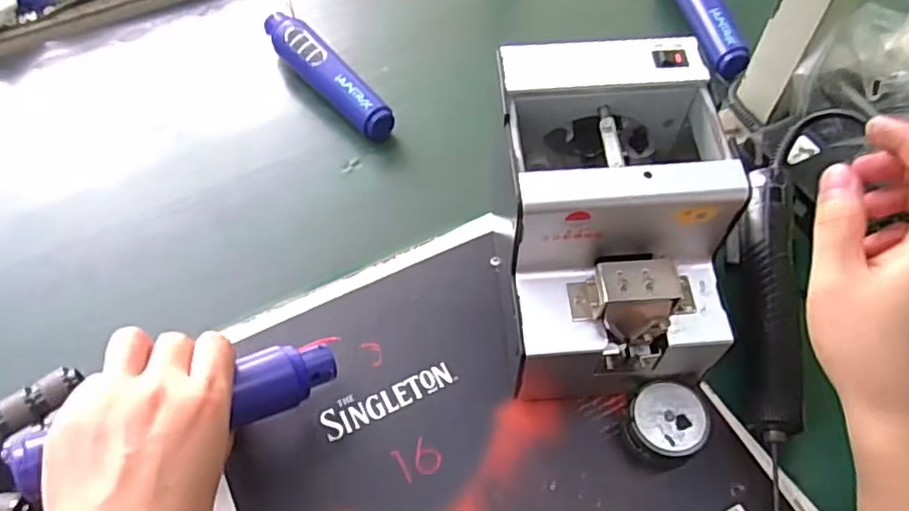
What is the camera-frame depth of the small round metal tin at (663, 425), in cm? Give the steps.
Opposite edges: (627, 422), (710, 422)
Real size across the line of sight ~ 5.4 cm
Apparent size = 710 - 627 = 83 px
Focal length ~ 630 px
Depth = focal length * real size / apparent size = 630 * 5.4 / 83 = 41.0 cm
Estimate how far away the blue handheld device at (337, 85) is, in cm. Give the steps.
Opposite edges: (267, 17), (391, 135)
Real size across the line of sight ~ 15.6 cm
Apparent size = sqrt((391 - 267)**2 + (135 - 17)**2) = 171 px
Depth = focal length * real size / apparent size = 630 * 15.6 / 171 = 57.5 cm
